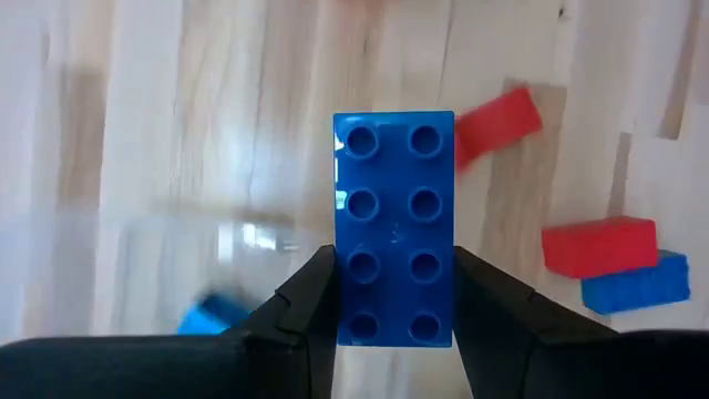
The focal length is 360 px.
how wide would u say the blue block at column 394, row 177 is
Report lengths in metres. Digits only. 0.030
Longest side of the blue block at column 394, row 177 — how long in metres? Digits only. 0.060
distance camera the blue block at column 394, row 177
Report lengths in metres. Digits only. 0.091
